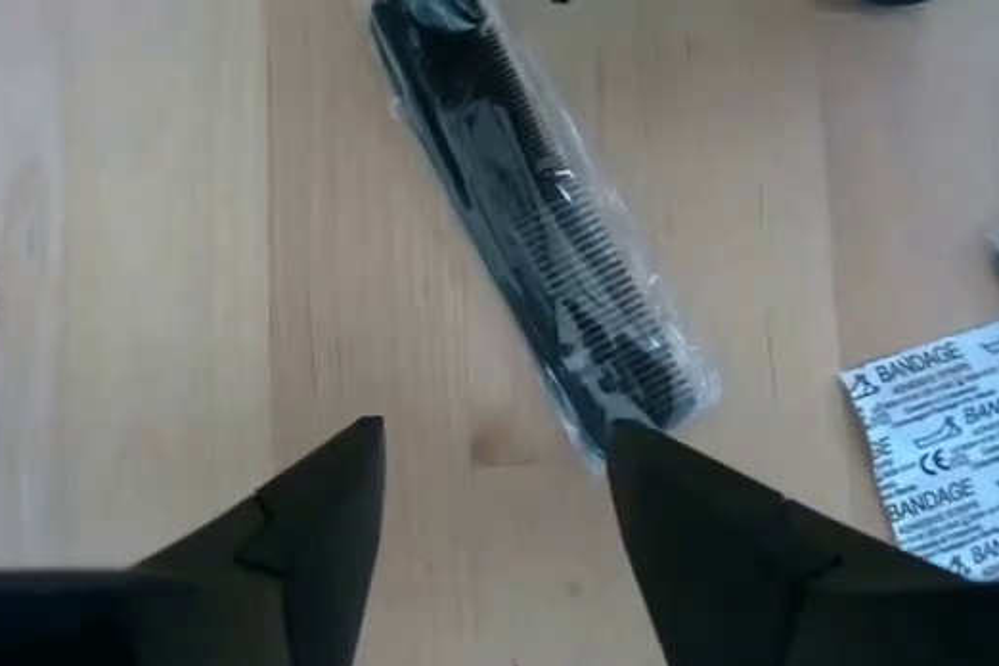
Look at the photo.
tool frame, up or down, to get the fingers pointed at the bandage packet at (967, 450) down
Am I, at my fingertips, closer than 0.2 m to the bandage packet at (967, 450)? yep
